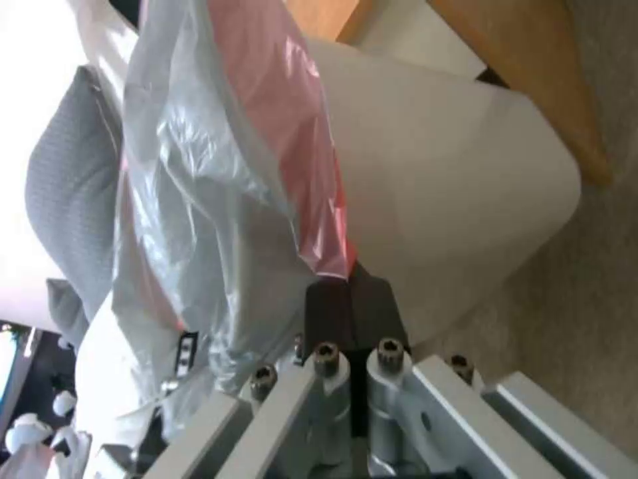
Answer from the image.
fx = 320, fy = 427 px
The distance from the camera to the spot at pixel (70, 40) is 63 cm.
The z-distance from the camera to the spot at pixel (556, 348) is 48 cm.
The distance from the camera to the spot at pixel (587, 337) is 45 cm.
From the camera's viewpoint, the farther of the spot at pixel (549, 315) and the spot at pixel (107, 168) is the spot at pixel (107, 168).
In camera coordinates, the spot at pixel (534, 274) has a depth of 53 cm.
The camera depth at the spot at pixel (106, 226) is 62 cm.
